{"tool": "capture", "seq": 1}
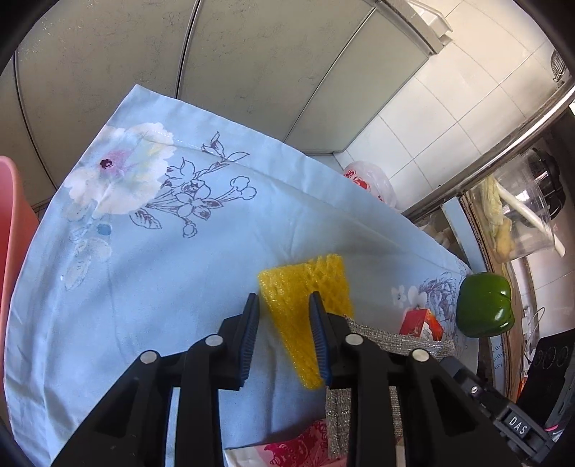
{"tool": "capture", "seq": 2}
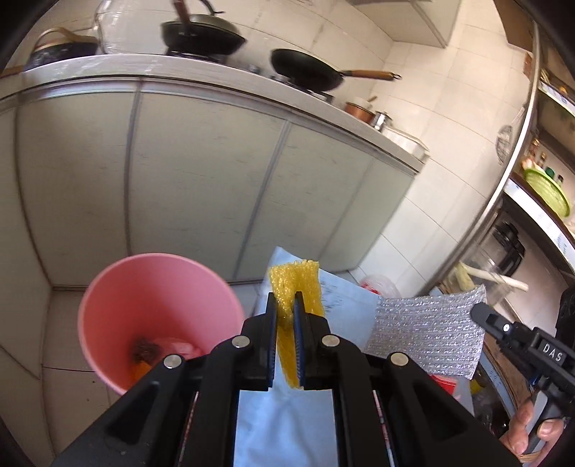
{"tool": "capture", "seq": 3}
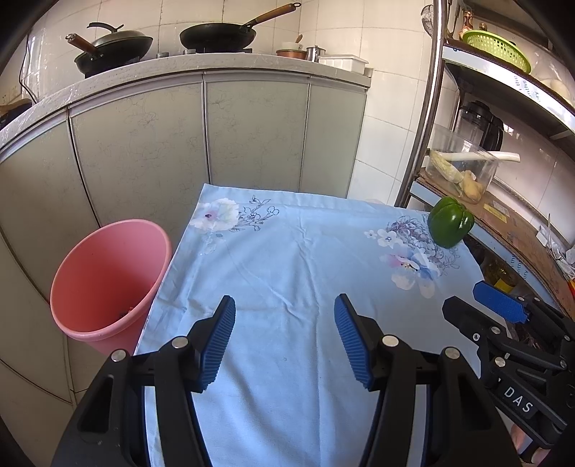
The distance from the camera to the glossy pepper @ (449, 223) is 0.303m.
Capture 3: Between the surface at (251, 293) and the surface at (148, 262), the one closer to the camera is the surface at (251, 293).
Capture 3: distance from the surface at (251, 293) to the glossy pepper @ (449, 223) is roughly 0.337m
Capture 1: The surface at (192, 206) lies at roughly 0.131m from the camera.
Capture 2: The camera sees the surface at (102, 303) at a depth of 0.219m.
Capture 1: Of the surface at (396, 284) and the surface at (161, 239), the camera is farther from the surface at (396, 284).
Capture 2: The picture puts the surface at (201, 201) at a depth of 0.589m.
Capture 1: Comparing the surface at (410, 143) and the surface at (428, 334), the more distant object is the surface at (410, 143).
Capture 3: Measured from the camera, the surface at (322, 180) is 1.023m away.
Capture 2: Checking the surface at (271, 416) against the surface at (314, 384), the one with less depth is the surface at (314, 384).
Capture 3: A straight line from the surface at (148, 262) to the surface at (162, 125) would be 0.396m long.
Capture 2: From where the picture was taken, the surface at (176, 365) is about 0.062m away.
